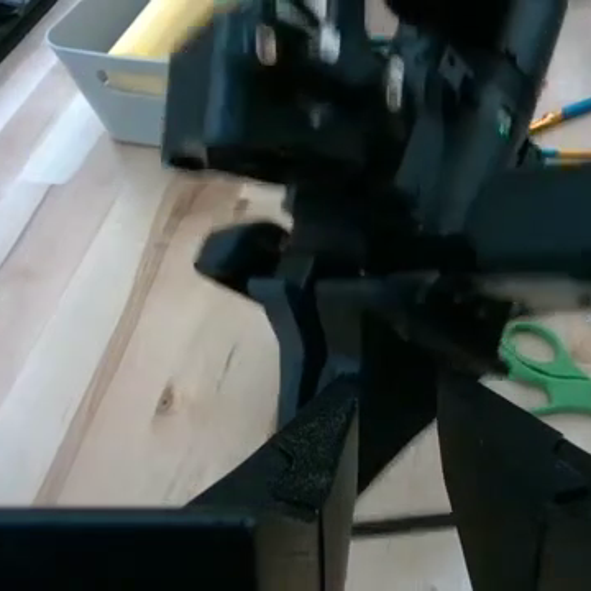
Of the two upright gridlines in a rule-of-thirds overlay, which one, right or left, is more distant from the green scissors at (583, 396)?
Answer: left
When the grey bin at (91, 27) is dragged toward the photo's centre, which side of it leads, left or right?
Answer: right
